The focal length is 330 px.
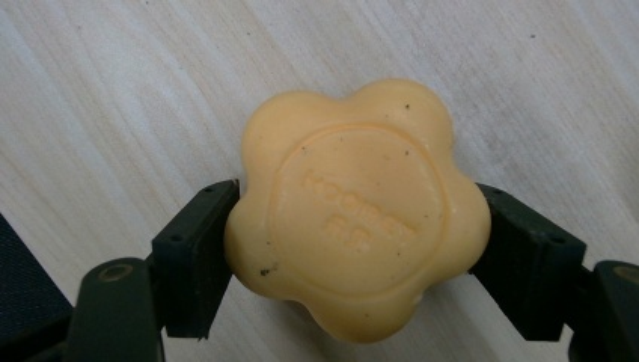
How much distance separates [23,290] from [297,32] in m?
0.132

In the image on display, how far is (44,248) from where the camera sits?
11.1 cm

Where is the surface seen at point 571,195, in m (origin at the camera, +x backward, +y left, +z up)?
(-0.106, -0.082, -0.005)

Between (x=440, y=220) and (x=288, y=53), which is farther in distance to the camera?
(x=288, y=53)

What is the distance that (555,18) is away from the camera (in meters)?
0.102

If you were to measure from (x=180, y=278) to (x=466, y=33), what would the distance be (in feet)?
0.349

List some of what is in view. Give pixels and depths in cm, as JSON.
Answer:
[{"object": "wooden table", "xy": [113, 98], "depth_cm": 10.7}]

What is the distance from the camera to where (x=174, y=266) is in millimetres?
63

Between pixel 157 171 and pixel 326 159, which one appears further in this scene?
pixel 157 171

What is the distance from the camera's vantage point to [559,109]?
10.4 cm

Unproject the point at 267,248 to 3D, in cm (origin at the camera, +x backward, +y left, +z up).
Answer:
(-6.6, 1.0, -1.4)

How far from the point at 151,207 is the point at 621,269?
12.3 cm

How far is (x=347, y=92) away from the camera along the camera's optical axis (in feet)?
0.345

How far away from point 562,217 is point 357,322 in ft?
0.278

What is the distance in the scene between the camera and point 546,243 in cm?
6.4

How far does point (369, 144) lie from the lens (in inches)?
2.48

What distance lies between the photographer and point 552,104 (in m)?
0.104
